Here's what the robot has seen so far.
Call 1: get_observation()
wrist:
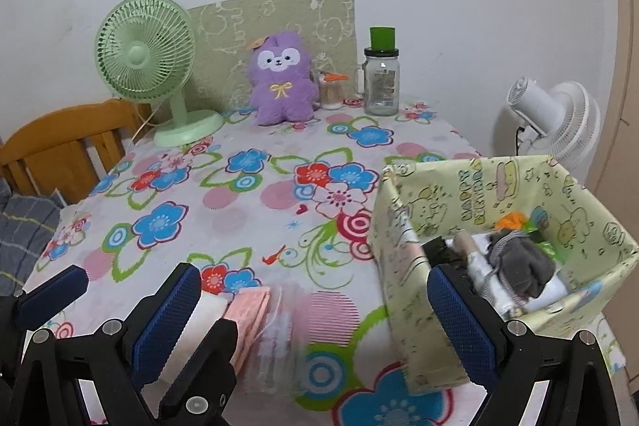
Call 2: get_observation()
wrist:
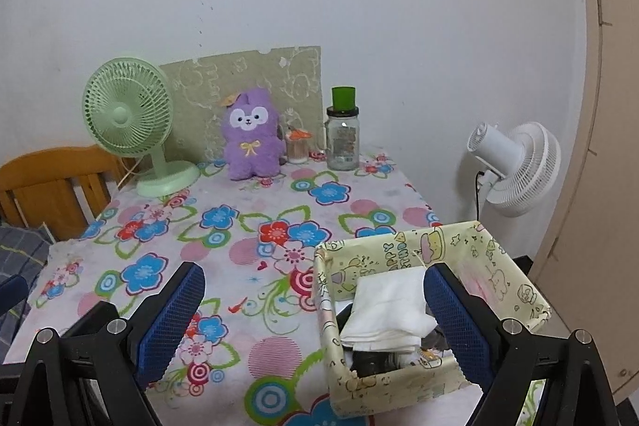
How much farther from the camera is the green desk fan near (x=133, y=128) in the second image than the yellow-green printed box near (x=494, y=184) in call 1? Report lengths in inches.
9.8 inches

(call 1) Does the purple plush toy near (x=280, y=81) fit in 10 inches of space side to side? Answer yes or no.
Yes

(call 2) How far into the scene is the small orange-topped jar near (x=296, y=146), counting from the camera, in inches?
27.2 inches

